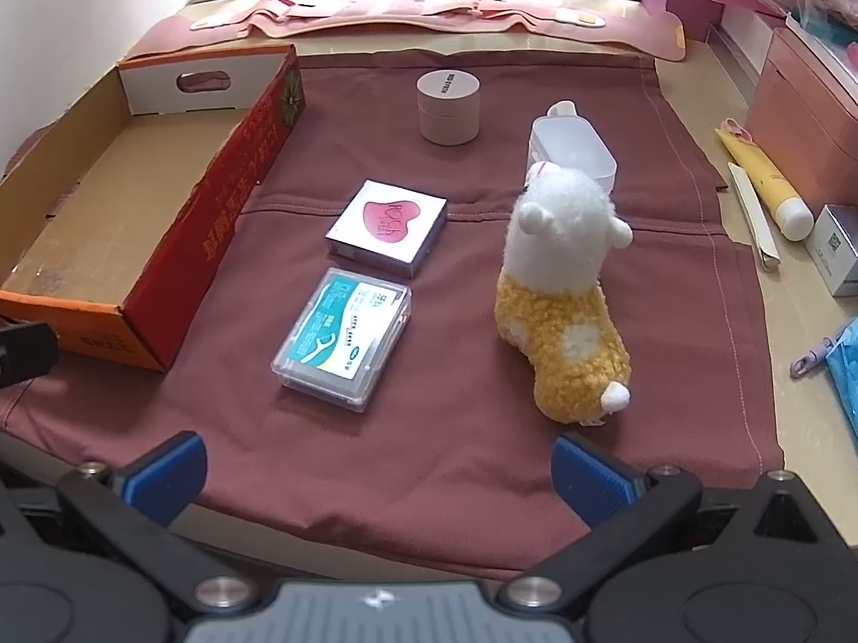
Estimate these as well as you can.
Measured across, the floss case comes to 6 cm.
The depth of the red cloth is 28 cm.
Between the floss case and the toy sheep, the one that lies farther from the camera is the floss case.
